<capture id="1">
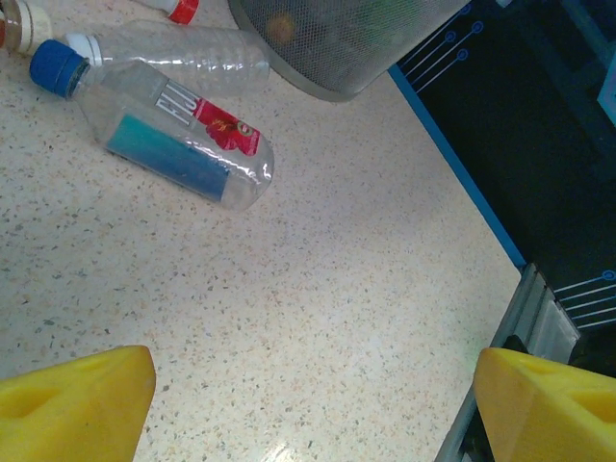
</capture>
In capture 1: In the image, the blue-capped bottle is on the left.
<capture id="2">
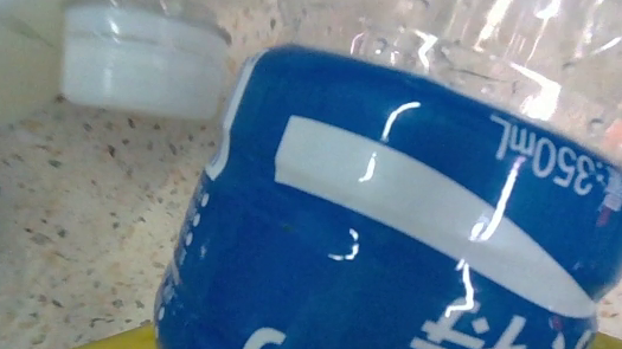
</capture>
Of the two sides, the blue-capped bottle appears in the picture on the right.
